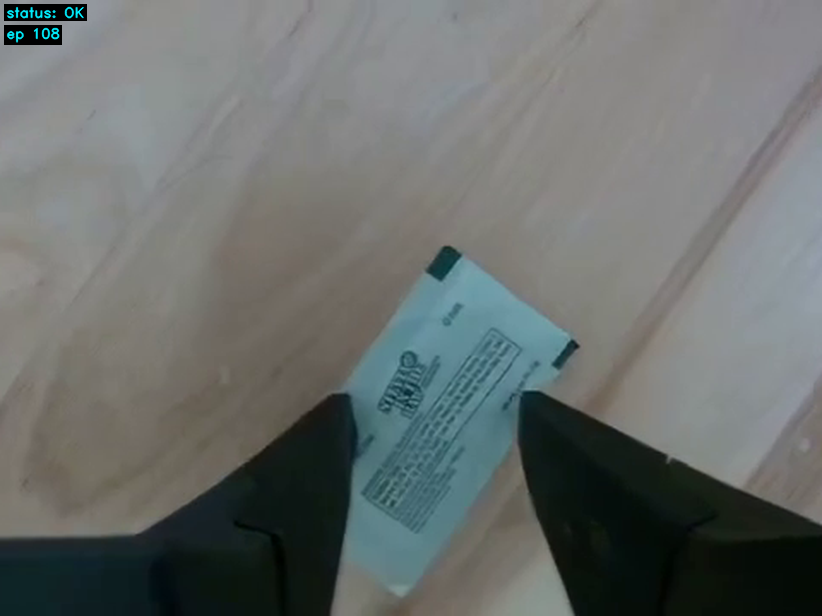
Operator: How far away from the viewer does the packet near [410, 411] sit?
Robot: Looks like 9.9 centimeters.
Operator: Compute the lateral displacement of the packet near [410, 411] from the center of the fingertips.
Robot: Roughly 0.5 centimeters left.
